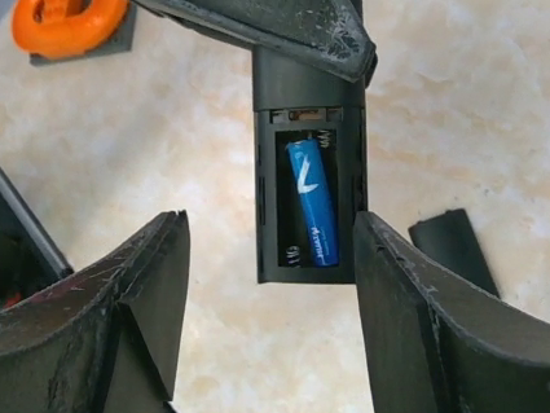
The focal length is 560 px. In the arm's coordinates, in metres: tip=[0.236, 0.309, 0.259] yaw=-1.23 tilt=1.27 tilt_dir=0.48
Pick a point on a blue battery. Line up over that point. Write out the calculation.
Blue battery: pixel (307, 162)
Spot straight below the gripper: (321, 250)
Offset right in the image ≈ -0.001 m
Offset up in the image ≈ 0.027 m
Image right, in the arm's axes = (cos(yaw), sin(yaw)) = (cos(-1.23), sin(-1.23)) = (0.334, -0.942)
Image up, in the arm's axes = (-sin(yaw), cos(yaw)) = (0.942, 0.334)
Move = offset right × image right + offset up × image up = -0.001 × (0.334, -0.942) + 0.027 × (0.942, 0.334) = (0.025, 0.010) m
Goal = tip + move = (0.236, 0.309) + (0.025, 0.010) = (0.261, 0.319) m
Length of the move = √(0.025² + 0.010²) = 0.027 m
Lined up before moving (within 0.02 m)? 0.027 ≥ 0.02, so no
